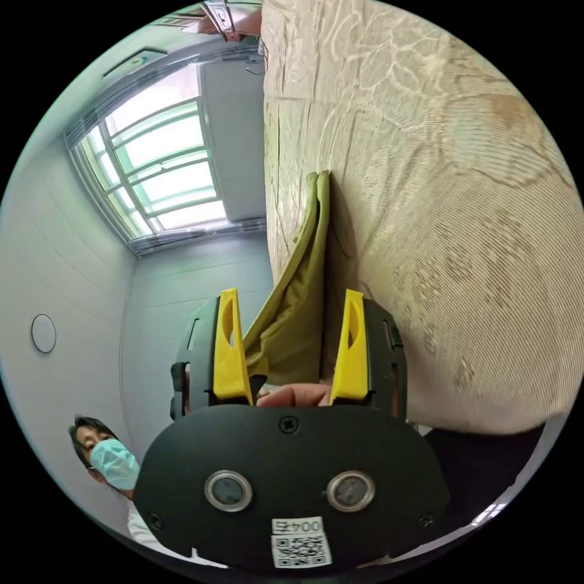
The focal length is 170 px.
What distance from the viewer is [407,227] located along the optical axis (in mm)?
108

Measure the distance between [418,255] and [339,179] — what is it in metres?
0.173

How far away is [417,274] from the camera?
0.106 m

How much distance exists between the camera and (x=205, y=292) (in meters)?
2.486

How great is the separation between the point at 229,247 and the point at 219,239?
31.5 centimetres

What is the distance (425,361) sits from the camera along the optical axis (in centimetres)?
9.8

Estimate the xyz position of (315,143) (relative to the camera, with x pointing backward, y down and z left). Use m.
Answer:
(-0.248, -0.294, -0.042)

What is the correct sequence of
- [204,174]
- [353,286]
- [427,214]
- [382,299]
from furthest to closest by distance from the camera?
[204,174] → [353,286] → [382,299] → [427,214]

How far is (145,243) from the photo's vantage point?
7.707 feet

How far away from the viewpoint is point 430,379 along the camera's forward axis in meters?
0.092

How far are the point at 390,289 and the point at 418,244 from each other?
53mm

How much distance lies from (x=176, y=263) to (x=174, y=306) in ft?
2.724

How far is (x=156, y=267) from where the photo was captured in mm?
2557

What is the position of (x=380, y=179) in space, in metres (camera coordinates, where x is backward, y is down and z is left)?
(-0.126, -0.110, -0.082)

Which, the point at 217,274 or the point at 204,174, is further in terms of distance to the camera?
the point at 217,274

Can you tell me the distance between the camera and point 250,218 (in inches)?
106.13

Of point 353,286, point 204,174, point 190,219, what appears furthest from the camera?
point 190,219

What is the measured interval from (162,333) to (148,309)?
0.540 m

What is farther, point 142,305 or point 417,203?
point 142,305

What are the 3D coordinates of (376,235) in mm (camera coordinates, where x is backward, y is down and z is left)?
(-155, -62, -84)

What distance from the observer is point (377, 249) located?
0.515 feet

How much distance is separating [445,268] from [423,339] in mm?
53

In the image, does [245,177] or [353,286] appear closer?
[353,286]
